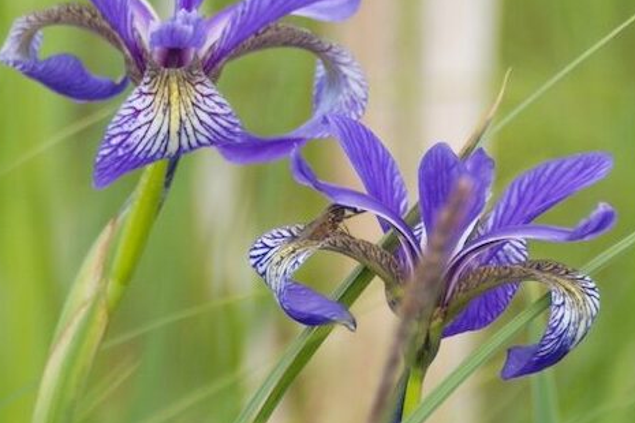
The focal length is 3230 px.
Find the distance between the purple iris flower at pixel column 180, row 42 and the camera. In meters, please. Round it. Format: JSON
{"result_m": 0.65}
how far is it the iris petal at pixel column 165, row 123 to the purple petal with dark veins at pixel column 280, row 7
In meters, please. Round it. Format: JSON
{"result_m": 0.04}
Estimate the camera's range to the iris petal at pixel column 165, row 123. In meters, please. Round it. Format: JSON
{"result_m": 0.63}
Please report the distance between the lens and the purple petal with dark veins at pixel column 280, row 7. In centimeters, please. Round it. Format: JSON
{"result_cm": 66}
